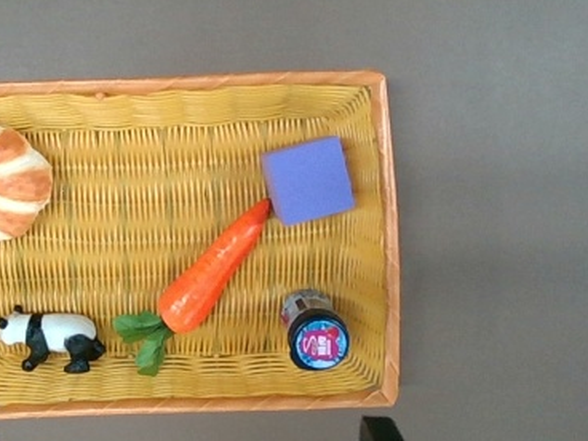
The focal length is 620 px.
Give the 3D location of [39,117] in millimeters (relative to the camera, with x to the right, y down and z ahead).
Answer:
(-221, -90, 515)

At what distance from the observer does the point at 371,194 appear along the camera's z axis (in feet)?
1.76

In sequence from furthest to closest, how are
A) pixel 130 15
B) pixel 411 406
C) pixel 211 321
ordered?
pixel 411 406 > pixel 211 321 > pixel 130 15

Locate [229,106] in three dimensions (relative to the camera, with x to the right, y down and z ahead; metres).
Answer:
(-0.056, -0.098, 0.528)

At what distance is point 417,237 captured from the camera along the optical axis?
0.60 m

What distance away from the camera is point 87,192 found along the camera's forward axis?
547 mm

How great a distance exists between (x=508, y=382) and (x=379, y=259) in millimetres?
206

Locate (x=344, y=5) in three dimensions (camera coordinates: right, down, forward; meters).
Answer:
(0.044, -0.192, 0.563)

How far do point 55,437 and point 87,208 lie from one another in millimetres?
227

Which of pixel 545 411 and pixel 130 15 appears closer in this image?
pixel 130 15

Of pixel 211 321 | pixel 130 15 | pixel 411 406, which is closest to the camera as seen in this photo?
pixel 130 15

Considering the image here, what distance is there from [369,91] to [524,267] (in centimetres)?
23.8

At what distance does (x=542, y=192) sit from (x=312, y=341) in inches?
10.67

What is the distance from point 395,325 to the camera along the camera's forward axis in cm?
53.7

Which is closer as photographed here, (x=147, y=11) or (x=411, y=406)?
(x=147, y=11)

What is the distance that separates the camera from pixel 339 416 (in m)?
0.61

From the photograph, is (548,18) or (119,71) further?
(548,18)

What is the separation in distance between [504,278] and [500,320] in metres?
0.04

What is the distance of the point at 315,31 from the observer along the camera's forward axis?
562mm

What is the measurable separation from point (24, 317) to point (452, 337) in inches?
15.84

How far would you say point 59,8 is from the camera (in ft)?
1.73

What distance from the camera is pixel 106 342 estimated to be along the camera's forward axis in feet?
1.85

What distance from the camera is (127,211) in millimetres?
554
